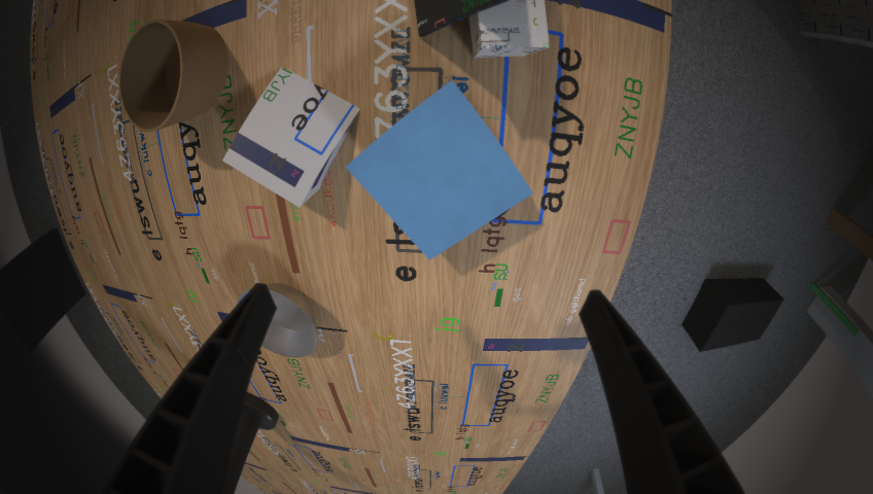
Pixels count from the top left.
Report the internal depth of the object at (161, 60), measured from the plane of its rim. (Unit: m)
0.051

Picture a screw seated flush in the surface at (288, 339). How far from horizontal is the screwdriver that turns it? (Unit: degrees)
28

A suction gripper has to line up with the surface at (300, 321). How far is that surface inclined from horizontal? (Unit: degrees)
0

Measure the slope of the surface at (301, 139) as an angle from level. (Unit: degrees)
27

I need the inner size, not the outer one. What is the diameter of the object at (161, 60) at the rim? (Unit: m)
0.077

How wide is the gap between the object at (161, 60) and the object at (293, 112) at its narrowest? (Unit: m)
0.042

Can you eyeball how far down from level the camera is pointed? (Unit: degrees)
60

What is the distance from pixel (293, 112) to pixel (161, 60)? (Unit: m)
0.149

